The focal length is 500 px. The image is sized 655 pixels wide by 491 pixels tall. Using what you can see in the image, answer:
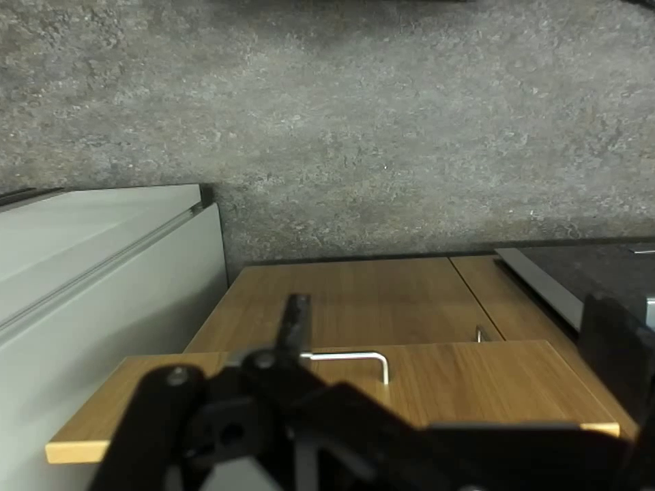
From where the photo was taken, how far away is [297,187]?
118.8cm

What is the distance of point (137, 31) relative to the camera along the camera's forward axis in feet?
3.655

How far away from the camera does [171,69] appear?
1.133 m

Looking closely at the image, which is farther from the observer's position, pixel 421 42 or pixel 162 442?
pixel 421 42

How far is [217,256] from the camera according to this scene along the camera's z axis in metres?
1.178

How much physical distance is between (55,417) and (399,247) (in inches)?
32.89

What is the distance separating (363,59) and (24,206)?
0.730 meters

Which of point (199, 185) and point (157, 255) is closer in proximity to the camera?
point (157, 255)

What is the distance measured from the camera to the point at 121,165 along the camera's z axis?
3.921 feet

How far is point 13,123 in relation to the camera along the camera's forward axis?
118.0 cm

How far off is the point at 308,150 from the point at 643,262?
72.3cm

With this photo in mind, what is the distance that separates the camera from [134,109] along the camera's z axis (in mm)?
1159

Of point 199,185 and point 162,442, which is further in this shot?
point 199,185

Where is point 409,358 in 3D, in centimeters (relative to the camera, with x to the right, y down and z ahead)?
(8.1, 11.2, 49.3)

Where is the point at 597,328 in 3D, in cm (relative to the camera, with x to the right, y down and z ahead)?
(8.0, 2.5, 14.6)

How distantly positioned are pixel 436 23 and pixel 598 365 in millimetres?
1084

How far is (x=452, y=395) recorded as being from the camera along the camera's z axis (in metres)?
0.424
